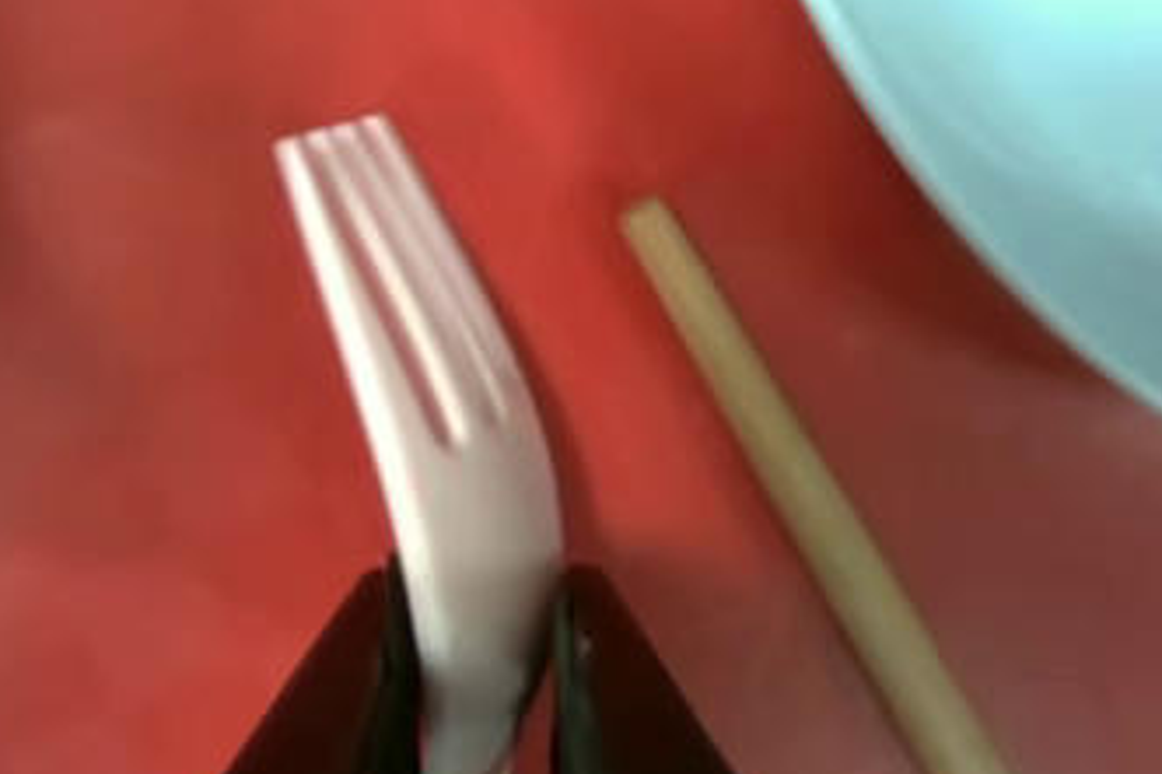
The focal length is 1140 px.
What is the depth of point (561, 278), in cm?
9.9
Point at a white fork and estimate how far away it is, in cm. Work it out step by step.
Pixel: (456, 436)
Opposite edges: (372, 116), (510, 764)
Size in pixels = √((510 − 372)² + (764 − 116)²) = 663 px
Real size ≈ 5.4 cm
Distance = focal length × real size ÷ size in pixels = 1140 × 5.4 ÷ 663 = 9.3 cm
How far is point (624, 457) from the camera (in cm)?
10.2
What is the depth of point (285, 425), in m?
0.099
